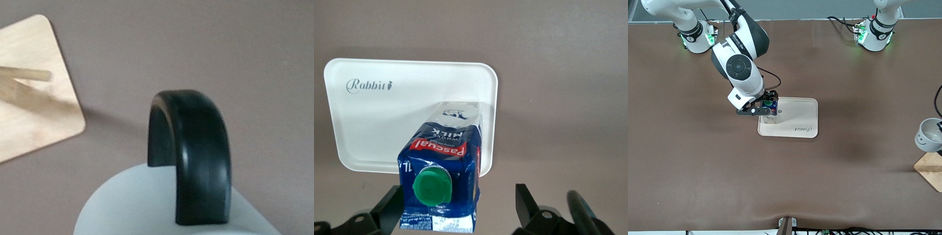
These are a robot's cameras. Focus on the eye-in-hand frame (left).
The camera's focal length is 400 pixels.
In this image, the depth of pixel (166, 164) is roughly 16.1 centimetres.
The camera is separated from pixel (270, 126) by 52.1 centimetres.
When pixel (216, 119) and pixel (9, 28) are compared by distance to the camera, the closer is pixel (216, 119).
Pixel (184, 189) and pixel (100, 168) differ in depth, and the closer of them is pixel (184, 189).
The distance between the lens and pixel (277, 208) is 51.1 centimetres.
